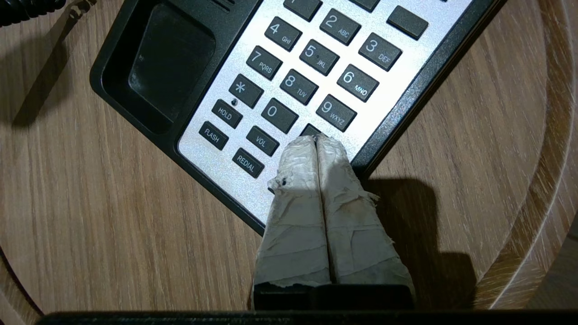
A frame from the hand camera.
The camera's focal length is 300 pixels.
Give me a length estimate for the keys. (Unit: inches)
0.6 in.

